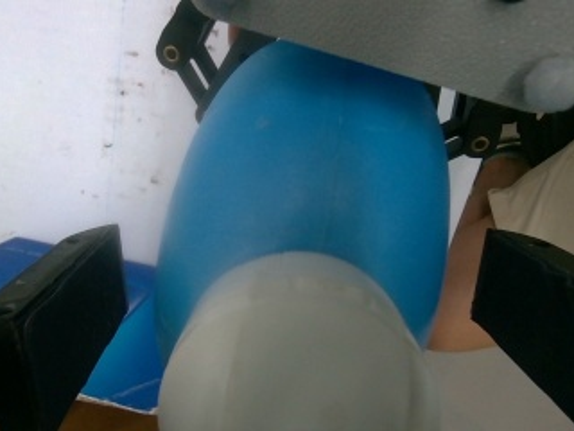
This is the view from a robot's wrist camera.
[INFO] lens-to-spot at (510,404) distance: 684 millimeters
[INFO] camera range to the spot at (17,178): 336 millimeters
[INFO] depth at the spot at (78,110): 317 millimeters
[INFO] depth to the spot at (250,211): 69 millimeters
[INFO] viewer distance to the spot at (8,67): 308 millimeters
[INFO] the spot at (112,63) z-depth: 306 millimeters
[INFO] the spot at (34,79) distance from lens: 311 millimeters
